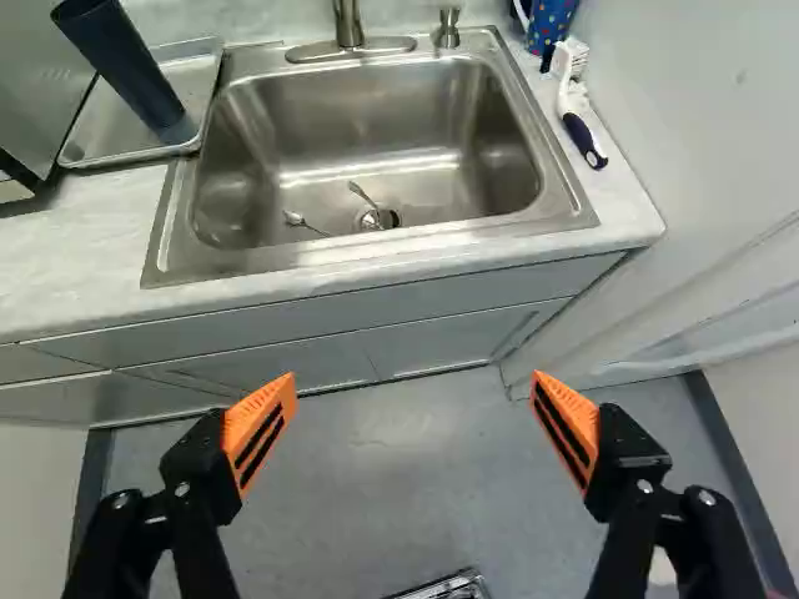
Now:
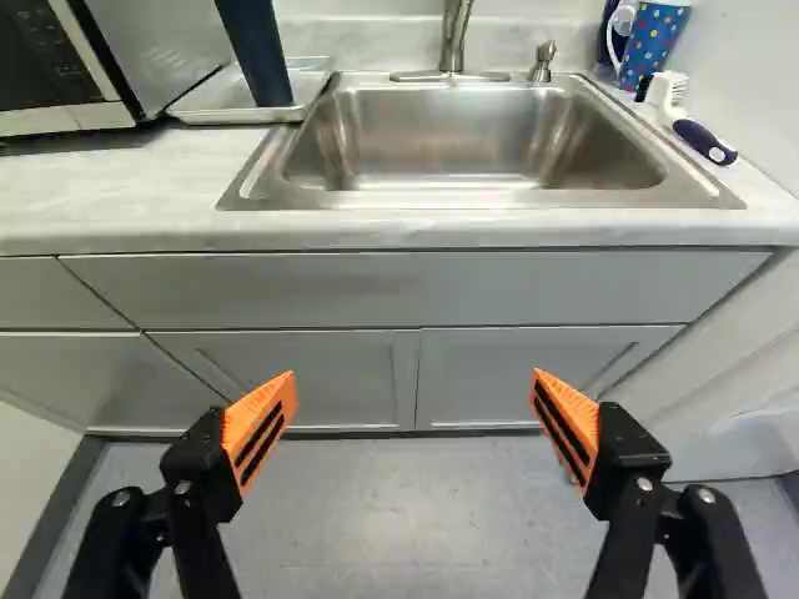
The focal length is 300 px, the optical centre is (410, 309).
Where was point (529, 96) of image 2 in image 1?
[438, 67]
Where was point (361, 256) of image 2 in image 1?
[282, 305]
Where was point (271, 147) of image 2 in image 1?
[175, 192]
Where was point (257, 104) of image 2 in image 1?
[147, 127]
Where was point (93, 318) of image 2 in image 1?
[63, 369]
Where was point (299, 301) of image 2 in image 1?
[242, 334]
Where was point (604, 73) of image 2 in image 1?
[516, 26]
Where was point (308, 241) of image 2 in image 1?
[232, 303]
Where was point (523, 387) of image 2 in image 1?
[460, 344]
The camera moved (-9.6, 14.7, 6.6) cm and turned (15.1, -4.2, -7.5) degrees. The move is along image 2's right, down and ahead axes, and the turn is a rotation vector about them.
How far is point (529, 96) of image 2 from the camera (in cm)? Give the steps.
Match in image 1: (438, 67)
Lens distortion: small
Corrected for the turn = (438, 67) rotated by (-15.1, 4.2, 7.5) degrees = (477, 181)
Disparity in y = 181 - 96 = 85 px
Pixels from centre = 181 - 309 = -128 px
Depth = (focal length × move down - pixels from centre × move ahead) / disparity = (300 × 14.7 - (-128) × 6.6) / 85 = (4410 - (-844.8)) / 85 = 5254.8 / 85 = 61.8 cm
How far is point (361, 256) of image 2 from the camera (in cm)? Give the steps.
Match in image 1: (282, 305)
Lens distortion: small
Corrected for the turn = (282, 305) rotated by (-15.1, 4.2, 7.5) degrees = (301, 369)
Disparity in y = 369 - 256 = 113 px
Pixels from centre = 369 - 309 = 60 px
Depth = (focal length × move down - pixels from centre × move ahead) / disparity = (300 × 14.7 - 60 × 6.6) / 113 = (4410 - 396) / 113 = 4014 / 113 = 35.5 cm
